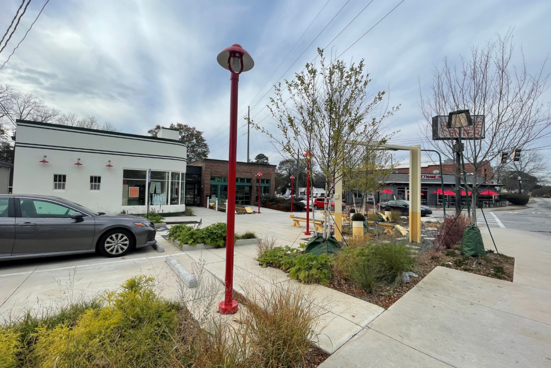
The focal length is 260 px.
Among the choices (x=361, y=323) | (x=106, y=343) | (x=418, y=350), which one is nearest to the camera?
(x=106, y=343)

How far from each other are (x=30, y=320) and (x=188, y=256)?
3.83 metres

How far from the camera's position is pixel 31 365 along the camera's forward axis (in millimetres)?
2074

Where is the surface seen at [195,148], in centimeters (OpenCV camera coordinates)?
(-1418, -634, 4622)

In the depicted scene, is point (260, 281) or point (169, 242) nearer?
point (260, 281)

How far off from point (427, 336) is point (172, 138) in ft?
59.2

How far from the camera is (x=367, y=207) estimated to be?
24547 millimetres

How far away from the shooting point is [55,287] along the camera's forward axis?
426 cm

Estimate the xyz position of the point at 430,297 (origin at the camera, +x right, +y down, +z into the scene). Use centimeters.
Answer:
(237, 173, 396)

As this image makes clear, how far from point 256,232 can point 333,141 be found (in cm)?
604

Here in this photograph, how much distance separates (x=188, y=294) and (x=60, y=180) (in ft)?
46.7

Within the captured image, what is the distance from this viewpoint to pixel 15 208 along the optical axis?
5277mm

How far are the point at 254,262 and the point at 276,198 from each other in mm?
20413

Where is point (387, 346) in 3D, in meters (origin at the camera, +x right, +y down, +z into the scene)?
(1.17, 1.69, 2.71)

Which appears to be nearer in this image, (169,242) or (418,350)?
(418,350)

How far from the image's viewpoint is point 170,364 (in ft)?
6.89

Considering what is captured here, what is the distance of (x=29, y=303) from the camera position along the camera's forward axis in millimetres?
3639

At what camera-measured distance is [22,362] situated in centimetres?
211

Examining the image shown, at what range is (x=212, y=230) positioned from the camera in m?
7.47

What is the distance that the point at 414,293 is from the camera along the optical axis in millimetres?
4121

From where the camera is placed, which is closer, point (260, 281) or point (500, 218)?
point (260, 281)

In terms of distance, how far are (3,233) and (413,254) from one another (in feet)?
27.3

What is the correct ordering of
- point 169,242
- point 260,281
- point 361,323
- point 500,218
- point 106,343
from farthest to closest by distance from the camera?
point 500,218 → point 169,242 → point 260,281 → point 361,323 → point 106,343
